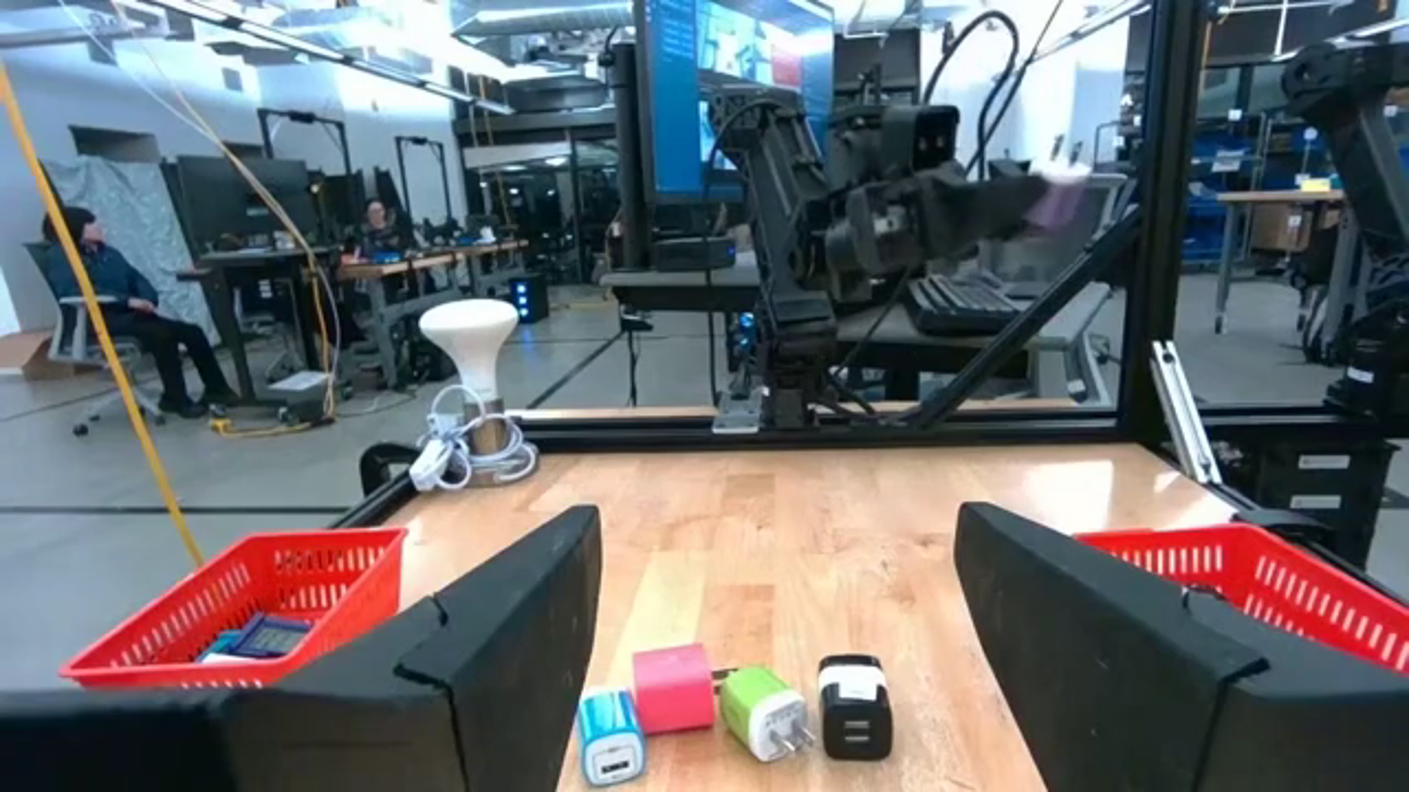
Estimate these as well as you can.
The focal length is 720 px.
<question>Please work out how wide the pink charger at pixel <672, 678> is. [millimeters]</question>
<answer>39</answer>
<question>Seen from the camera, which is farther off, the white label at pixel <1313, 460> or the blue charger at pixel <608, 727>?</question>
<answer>white label</answer>
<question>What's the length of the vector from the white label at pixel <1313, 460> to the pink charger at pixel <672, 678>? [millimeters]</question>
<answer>714</answer>
